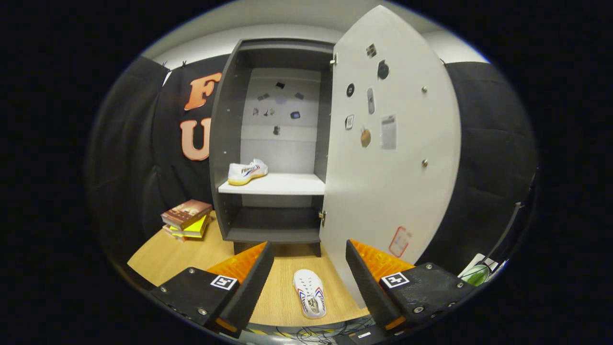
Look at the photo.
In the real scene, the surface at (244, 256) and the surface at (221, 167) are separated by 11.4 in, point to point.
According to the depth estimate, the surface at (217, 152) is 11.7 in from the camera.
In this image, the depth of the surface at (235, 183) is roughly 13.4 in.
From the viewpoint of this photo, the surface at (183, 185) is 24.3 in away.
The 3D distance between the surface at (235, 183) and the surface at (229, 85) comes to 10.8 in.
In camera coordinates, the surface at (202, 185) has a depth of 25.3 in.
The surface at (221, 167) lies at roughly 12.8 in from the camera.
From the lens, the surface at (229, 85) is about 10.6 in away.
